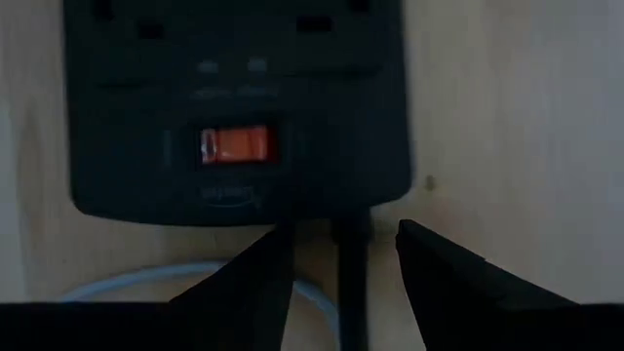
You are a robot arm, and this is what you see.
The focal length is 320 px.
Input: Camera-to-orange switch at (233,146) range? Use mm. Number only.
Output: 86
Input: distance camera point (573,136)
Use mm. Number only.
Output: 113
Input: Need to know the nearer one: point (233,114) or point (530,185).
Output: point (233,114)
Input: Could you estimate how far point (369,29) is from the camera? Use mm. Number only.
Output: 87
